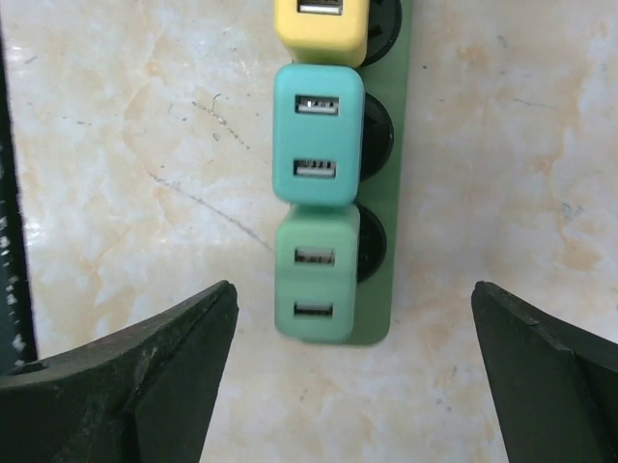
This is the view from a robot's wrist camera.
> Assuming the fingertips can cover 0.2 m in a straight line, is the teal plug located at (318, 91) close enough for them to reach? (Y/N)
Y
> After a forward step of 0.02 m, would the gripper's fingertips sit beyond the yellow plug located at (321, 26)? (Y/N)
N
